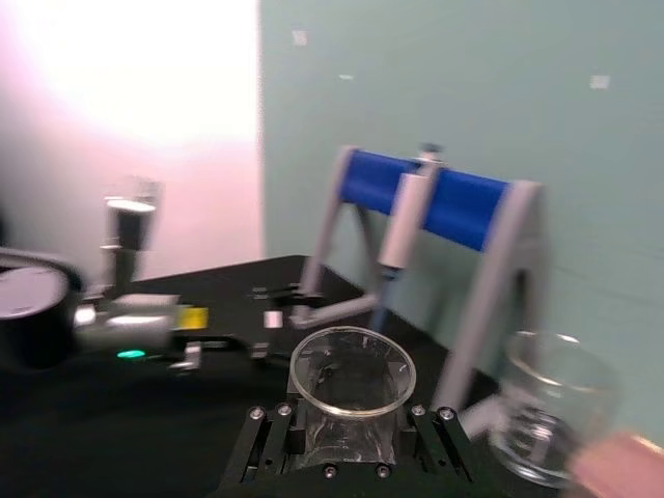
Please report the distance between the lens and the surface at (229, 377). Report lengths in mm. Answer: 511 mm
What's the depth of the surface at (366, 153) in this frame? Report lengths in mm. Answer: 543 mm
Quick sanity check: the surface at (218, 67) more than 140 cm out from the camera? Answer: nope
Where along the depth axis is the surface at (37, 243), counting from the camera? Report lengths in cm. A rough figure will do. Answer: 92 cm
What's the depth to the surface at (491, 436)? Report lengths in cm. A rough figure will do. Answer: 43 cm
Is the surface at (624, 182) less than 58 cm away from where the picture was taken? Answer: yep
